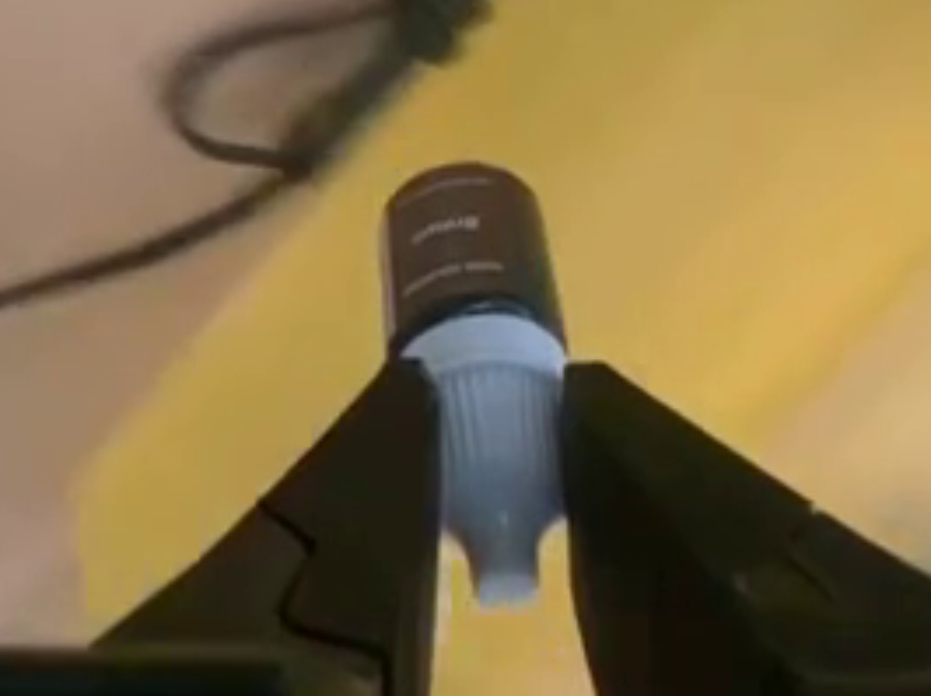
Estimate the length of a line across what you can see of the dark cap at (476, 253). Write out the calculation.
Physical span ~ 1.7 cm
Edge pixels: (384, 261), (548, 247)
Span in the image = sqrt((548 - 384)**2 + (261 - 247)**2) = 165 px
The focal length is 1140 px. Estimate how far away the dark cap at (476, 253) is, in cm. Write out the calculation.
Distance = focal length * physical span / span in the image = 1140 * 1.7 / 165 = 11.7 cm
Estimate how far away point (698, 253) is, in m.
0.27
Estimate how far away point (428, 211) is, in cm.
11.7
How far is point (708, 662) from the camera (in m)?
0.07
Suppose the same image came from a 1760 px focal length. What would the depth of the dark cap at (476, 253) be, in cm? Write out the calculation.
Distance = focal length * physical span / span in the image = 1760 * 1.7 / 165 = 18.1 cm
